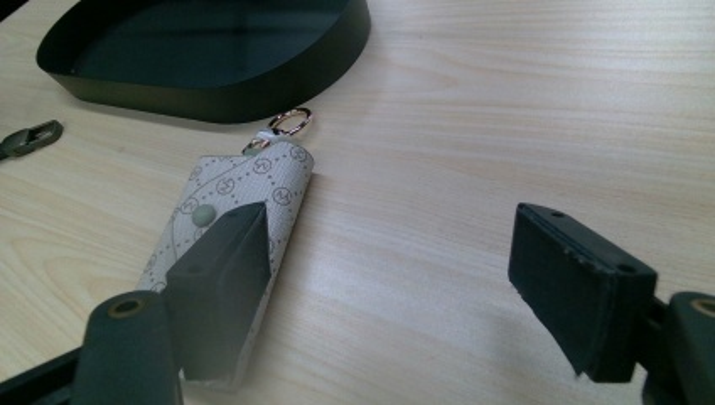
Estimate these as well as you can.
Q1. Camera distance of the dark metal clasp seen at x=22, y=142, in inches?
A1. 10.7 inches

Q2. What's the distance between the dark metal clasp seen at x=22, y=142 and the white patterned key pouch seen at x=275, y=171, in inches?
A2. 9.5 inches

